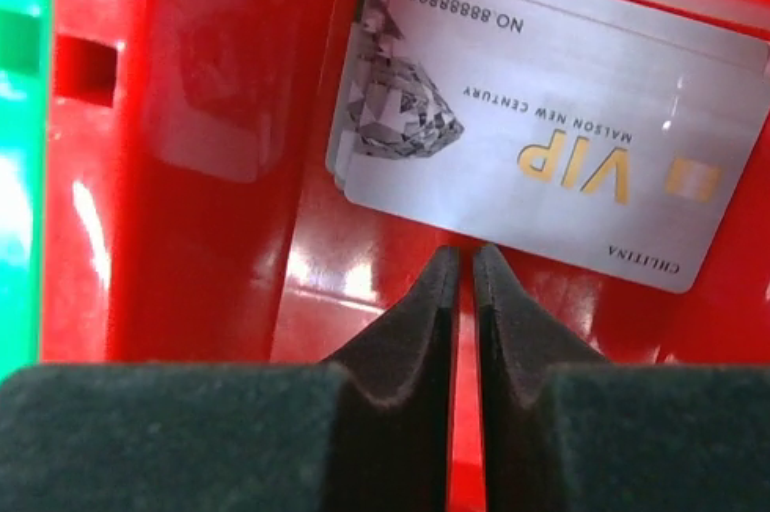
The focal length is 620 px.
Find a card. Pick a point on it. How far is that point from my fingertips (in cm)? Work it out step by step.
Where the fingertips would meet: at (466, 257), depth: about 15.0 cm
Card: at (566, 135), depth: about 13.9 cm
Forward = object depth - fingertip depth = 13.9 - 15.0 = -1.1 cm
Right of the fingertips: about 2.3 cm
Down from the fingertips: about -2.8 cm
Total distance = sqrt(forward^2 + right^2 + down^2) = sqrt((-1.1)^2 + 2.3^2 + (-2.8)^2) = 3.8 cm
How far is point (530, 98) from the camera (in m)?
0.136
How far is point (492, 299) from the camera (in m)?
0.106
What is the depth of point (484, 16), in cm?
13.1
